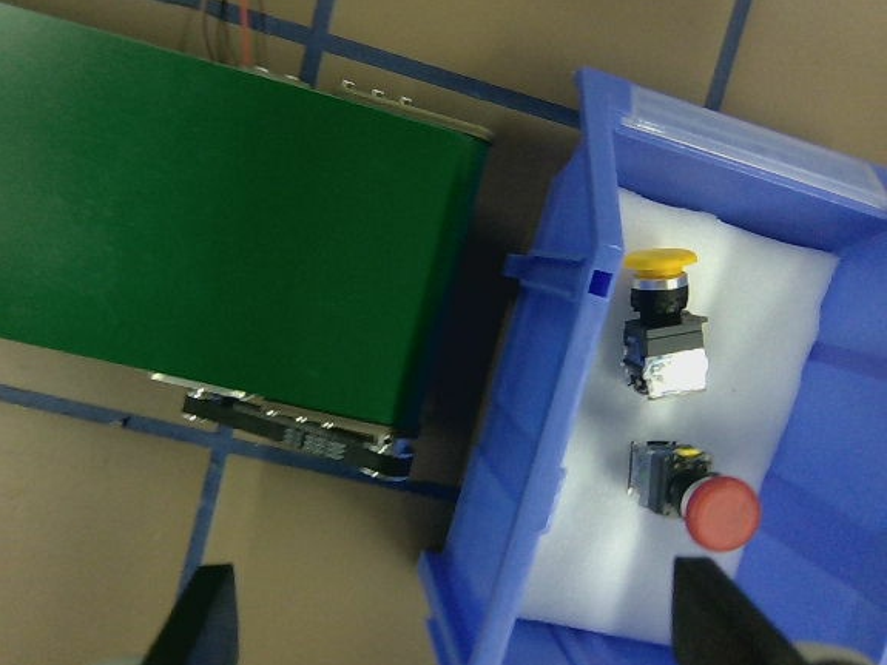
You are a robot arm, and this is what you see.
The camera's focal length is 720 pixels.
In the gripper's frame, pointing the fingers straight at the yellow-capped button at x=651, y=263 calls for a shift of 12.2 centimetres right and 6.2 centimetres up.
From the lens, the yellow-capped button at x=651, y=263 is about 37.8 centimetres away.
